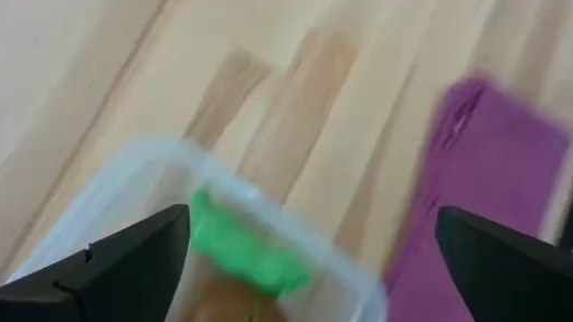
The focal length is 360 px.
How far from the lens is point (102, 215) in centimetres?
23.0

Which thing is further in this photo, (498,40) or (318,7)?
(498,40)

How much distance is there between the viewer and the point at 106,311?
0.07 m

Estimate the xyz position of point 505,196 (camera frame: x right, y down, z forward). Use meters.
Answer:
(0.172, 0.028, 0.282)

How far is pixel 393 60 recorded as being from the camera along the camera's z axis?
0.28 meters

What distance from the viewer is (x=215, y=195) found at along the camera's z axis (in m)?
0.25

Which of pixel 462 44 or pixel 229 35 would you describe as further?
pixel 462 44

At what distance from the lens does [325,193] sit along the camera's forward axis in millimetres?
266

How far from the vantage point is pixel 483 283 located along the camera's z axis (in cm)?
8.7

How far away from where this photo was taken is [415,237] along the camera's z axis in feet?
0.86

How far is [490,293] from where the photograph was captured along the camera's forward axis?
84mm

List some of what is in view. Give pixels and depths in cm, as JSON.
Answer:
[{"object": "brown kiwi-like ball", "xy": [224, 314], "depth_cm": 20.9}]

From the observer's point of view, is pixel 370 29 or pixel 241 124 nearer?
pixel 241 124

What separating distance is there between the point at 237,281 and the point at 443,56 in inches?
9.43

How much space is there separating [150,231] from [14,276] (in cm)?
19.6

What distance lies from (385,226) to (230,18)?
19.4 centimetres

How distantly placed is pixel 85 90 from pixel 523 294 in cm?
25.1

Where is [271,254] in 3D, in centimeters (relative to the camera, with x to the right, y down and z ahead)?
(-0.9, 5.7, 21.8)
